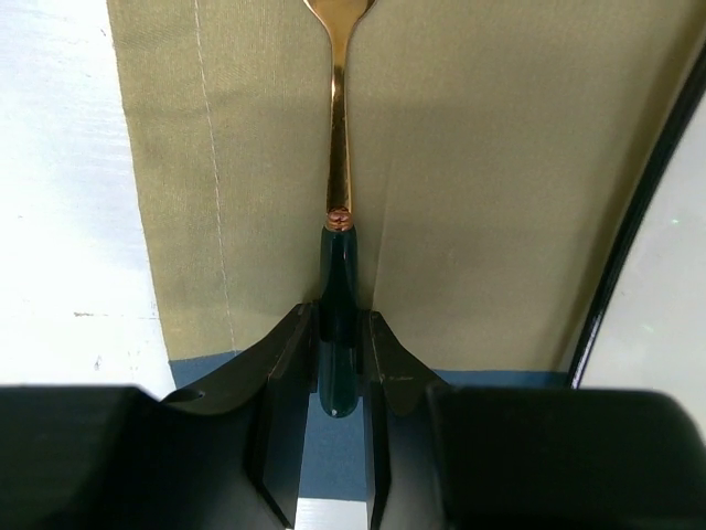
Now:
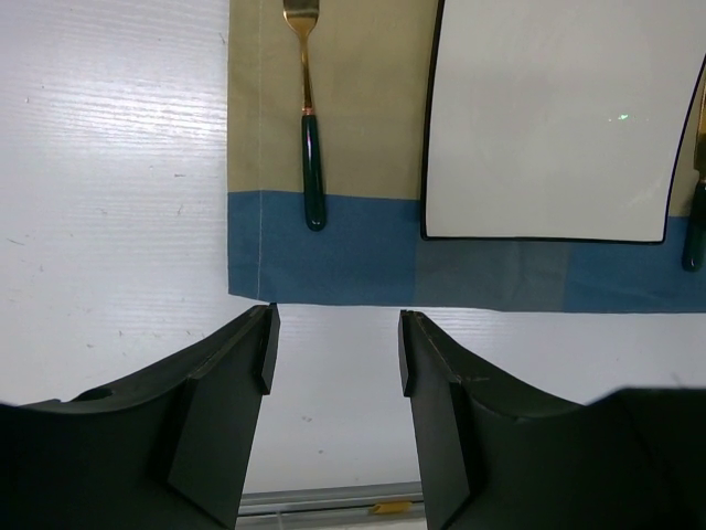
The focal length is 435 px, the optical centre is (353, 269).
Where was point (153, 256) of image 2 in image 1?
hidden
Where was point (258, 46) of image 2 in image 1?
[198, 69]
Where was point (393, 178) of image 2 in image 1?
[510, 336]
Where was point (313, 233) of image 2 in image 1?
[341, 414]
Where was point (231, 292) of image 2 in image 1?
hidden
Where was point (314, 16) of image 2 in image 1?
out of view
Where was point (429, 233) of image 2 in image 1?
hidden
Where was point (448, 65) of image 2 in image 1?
out of view
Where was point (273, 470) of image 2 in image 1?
out of view
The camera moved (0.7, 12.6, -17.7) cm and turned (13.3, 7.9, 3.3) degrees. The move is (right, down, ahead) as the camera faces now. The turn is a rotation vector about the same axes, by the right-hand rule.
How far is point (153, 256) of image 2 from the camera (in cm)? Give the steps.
Same point in image 1: hidden, so can't triangulate
Depth ~ 32.4 cm
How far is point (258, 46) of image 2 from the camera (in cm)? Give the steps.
Same point in image 1: (198, 69)
Lens distortion: small
Without the rotation = (198, 69) rotated by (-13.3, -7.9, -3.3) degrees = (132, 184)
Shift in y = 184 - 46 = 138 px
Pixels from centre = 184 - 269 = -85 px
Depth = (focal length * move down - pixels from centre * move ahead) / shift = (435 * 12.6 - (-85) * (-17.7)) / 138 = (5481 - 1504.5) / 138 = 3976.5 / 138 = 28.8 cm
